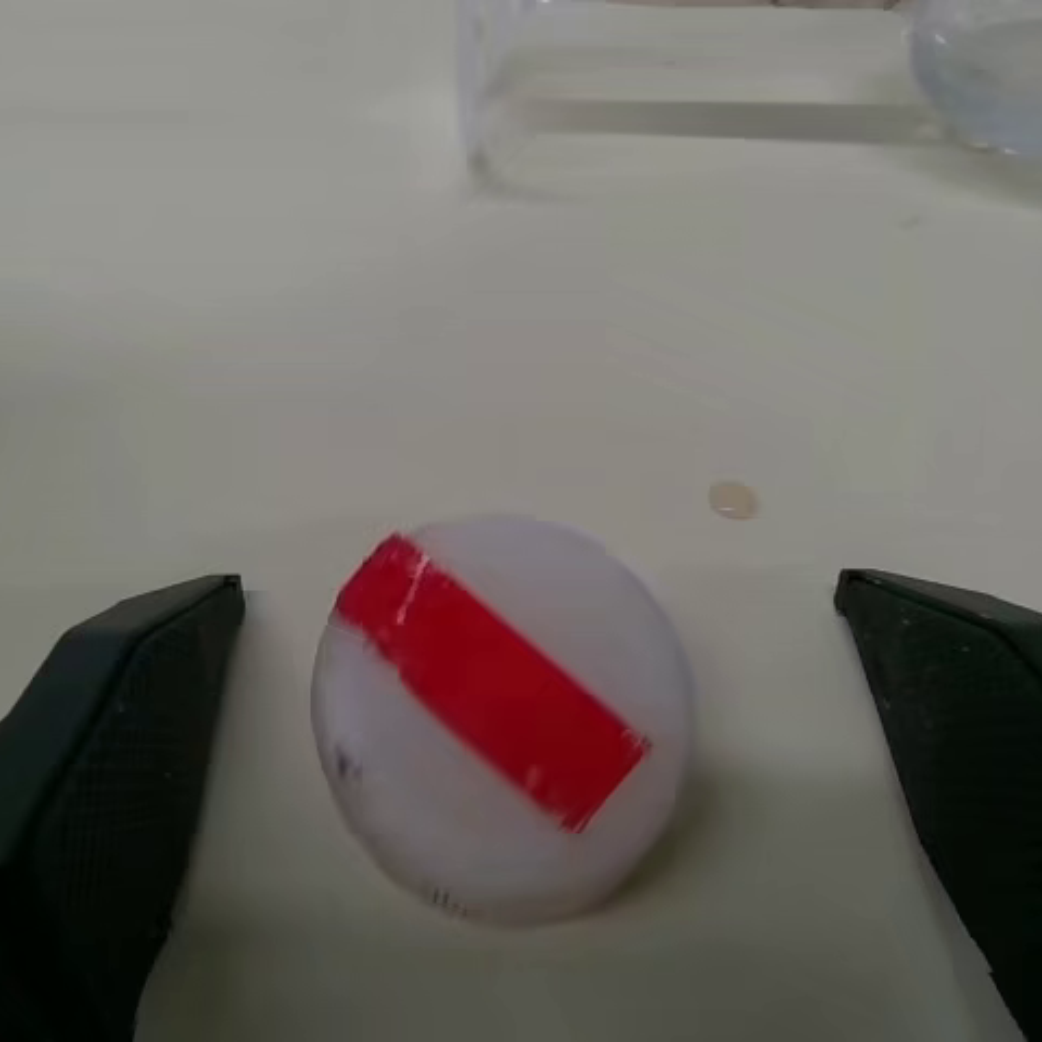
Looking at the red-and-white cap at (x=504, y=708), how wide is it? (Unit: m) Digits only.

0.038

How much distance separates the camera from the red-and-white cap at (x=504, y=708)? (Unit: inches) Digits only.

3.2

